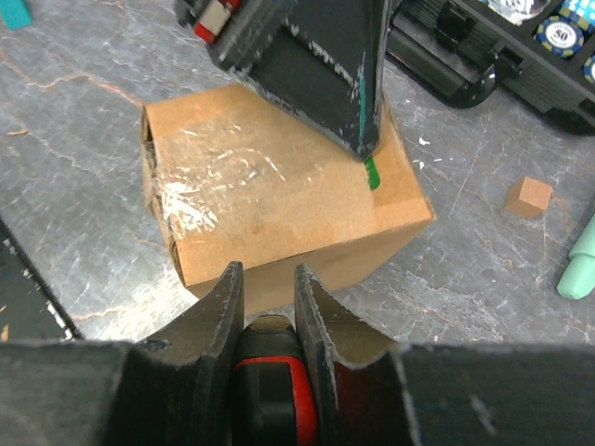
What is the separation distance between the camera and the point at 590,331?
13.93 inches

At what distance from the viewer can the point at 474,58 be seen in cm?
40.2

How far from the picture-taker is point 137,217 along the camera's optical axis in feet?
1.17

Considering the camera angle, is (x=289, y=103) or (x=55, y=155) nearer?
(x=289, y=103)

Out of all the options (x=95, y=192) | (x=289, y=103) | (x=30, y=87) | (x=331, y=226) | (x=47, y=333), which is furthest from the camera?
(x=30, y=87)

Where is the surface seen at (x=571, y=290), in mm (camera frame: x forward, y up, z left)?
(342, -56, -226)

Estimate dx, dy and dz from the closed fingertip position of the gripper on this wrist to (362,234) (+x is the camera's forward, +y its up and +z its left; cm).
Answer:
(2.9, 1.2, -3.8)

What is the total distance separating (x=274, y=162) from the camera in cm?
18.2

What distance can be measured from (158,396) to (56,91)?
1.457ft

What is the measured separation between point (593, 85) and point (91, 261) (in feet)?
1.51

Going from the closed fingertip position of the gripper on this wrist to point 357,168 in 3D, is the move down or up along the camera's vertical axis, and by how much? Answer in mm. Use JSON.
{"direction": "up", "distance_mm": 42}

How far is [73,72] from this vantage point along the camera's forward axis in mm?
397

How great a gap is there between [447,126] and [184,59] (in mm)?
274

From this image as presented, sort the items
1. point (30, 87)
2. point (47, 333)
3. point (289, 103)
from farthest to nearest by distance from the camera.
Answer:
point (30, 87) > point (47, 333) > point (289, 103)

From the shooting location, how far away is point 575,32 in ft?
1.22

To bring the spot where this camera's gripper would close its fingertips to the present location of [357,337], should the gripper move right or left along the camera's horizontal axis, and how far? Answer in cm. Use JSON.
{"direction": "right", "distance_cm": 2.2}

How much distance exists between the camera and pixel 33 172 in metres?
0.36

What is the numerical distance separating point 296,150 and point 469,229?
248 mm

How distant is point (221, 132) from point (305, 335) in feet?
0.41

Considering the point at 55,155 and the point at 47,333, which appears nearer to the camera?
the point at 47,333

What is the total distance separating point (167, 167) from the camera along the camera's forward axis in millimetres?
175

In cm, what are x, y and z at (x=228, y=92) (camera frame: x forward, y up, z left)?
(19.1, 6.2, 3.3)

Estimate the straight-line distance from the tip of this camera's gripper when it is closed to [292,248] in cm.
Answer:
2.5

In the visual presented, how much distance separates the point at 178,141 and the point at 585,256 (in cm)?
34.5

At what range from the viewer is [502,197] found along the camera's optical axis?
15.13 inches

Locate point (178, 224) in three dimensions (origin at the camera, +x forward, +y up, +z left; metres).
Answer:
(0.167, -0.001, 0.050)

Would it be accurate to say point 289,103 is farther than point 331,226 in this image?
No
